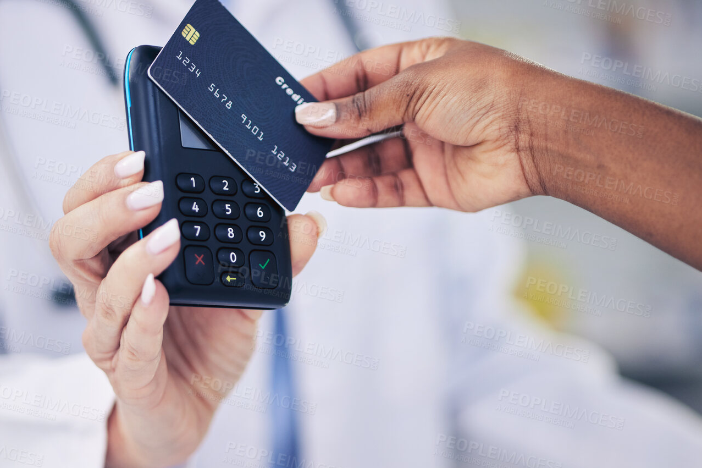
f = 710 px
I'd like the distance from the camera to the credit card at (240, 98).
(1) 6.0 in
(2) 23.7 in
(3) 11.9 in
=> (3)
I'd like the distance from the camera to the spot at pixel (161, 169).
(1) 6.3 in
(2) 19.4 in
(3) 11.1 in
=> (3)
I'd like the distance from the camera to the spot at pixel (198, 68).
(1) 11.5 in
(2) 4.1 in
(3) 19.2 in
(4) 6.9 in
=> (1)
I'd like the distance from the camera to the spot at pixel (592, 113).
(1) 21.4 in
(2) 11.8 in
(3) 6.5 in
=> (2)
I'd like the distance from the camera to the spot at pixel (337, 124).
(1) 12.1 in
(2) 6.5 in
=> (1)
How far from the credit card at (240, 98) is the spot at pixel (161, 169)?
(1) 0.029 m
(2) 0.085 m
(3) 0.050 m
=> (3)
